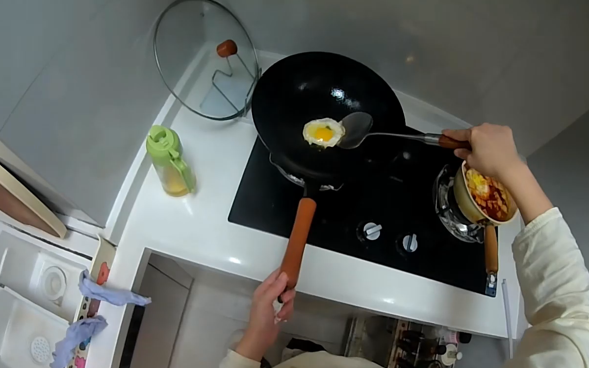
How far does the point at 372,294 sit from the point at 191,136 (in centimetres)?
56.2

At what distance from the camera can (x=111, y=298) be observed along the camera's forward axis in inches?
18.26

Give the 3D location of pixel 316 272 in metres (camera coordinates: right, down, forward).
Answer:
(0.046, 0.181, 0.599)

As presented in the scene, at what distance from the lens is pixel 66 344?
36.8cm

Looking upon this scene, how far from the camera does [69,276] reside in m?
0.67

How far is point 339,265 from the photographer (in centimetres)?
60.9

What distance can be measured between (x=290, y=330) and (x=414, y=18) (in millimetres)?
1342

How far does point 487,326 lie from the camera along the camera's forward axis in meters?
0.62

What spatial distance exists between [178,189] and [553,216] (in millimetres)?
655

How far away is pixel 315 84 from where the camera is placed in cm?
64.2

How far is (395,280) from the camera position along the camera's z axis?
612mm

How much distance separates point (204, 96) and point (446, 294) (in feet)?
2.56

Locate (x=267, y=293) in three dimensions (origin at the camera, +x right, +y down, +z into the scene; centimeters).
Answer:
(-3.9, 15.9, 41.7)

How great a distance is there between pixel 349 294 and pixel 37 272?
893mm

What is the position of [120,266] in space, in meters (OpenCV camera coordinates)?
(-0.363, 0.158, 0.535)

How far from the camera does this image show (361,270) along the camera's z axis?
61.2cm

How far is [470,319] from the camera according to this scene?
23.98 inches

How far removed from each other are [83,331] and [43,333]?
343 mm
